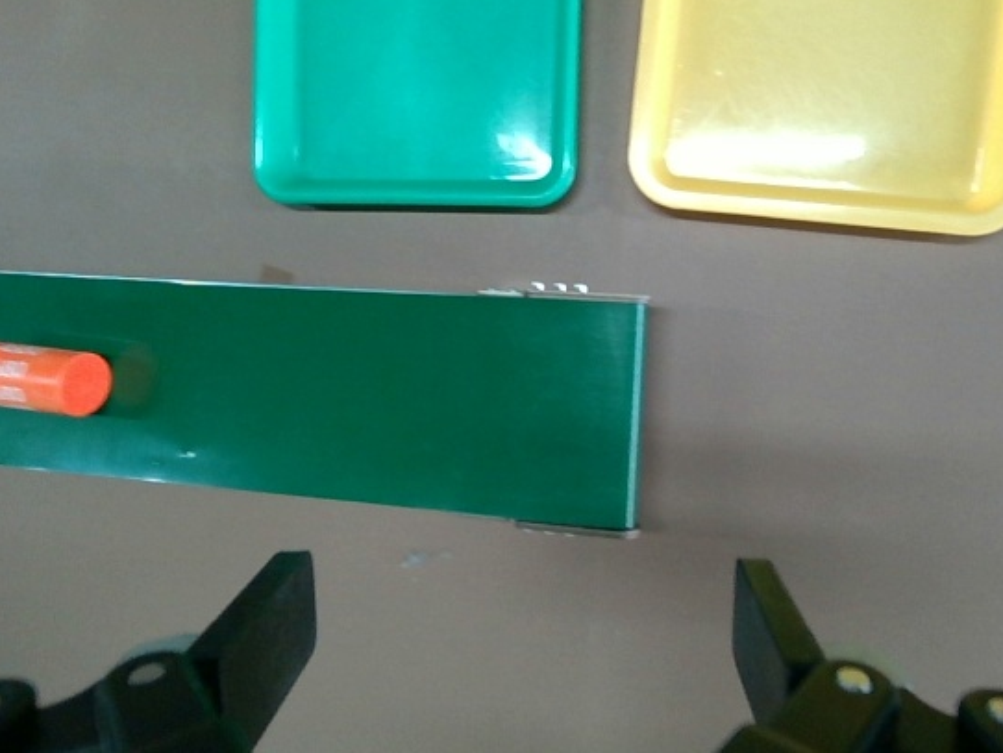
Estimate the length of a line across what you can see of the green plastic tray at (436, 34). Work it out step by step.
True size ≈ 25.1 cm
Endpoints: (255, 32), (577, 36)
Apparent size = √((577 − 255)² + (36 − 32)²) = 322 px
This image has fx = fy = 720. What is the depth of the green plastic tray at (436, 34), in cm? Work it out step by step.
Depth = focal length × true size ÷ apparent size = 720 × 25.1 ÷ 322 = 56.1 cm
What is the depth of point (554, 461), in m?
0.48
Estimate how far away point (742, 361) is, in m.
0.52
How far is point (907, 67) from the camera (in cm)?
49.2
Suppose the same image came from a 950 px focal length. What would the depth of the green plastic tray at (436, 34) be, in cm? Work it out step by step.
Depth = focal length × true size ÷ apparent size = 950 × 25.1 ÷ 322 = 74.1 cm
